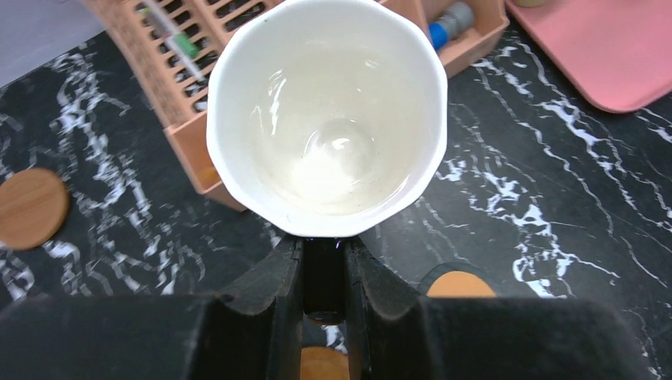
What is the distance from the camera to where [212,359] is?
0.103 ft

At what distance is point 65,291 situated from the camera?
1.163 feet

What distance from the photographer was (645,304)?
11.85 inches

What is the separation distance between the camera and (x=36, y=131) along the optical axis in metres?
0.403

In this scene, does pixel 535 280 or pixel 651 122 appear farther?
pixel 651 122

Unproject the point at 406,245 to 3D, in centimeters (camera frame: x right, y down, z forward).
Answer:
(7.4, 5.0, 33.3)

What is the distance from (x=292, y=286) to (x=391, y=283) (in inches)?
0.99

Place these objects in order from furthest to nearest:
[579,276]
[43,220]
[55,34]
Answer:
[55,34] → [43,220] → [579,276]

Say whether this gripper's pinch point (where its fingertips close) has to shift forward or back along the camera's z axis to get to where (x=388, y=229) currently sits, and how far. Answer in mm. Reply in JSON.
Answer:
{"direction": "forward", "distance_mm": 189}

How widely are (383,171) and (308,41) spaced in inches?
2.14

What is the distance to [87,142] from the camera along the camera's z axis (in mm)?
393

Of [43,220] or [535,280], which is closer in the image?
[535,280]

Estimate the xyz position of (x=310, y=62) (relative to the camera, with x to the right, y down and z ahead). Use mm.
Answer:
(-7, -48, 125)

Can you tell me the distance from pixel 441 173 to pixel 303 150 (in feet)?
0.782

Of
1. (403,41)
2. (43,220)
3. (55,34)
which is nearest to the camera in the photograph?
(403,41)

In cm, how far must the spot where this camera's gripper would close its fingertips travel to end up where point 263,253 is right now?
21.0

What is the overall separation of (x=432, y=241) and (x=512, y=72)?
0.202 m

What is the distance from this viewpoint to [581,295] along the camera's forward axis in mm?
307

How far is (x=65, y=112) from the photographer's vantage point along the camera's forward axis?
1.329ft

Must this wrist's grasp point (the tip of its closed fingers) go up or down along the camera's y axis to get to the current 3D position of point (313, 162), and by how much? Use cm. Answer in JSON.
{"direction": "up", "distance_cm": 3.0}

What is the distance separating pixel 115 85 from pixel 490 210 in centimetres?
44.5

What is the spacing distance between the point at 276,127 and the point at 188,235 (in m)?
0.268

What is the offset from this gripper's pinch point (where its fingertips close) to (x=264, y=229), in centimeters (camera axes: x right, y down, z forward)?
(-6.4, 1.9, 20.1)

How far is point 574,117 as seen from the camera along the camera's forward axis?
0.344 meters

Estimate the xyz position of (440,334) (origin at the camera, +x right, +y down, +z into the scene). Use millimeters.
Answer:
(10, 13, 31)

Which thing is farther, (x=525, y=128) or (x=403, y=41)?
(x=525, y=128)

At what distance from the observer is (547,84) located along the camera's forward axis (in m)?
0.355
